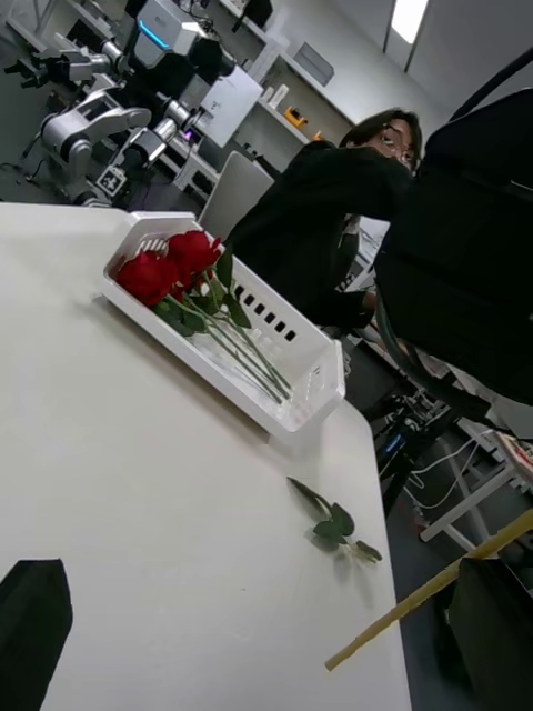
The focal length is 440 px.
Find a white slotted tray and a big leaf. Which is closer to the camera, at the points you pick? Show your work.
White slotted tray: pixel (315, 371), depth ~ 74.4 cm
Big leaf: pixel (339, 517), depth ~ 56.5 cm
Compare the depths: 56.5 < 74.4
Answer: big leaf
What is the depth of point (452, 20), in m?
3.708
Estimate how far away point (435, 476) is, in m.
3.405
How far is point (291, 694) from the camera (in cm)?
33.2
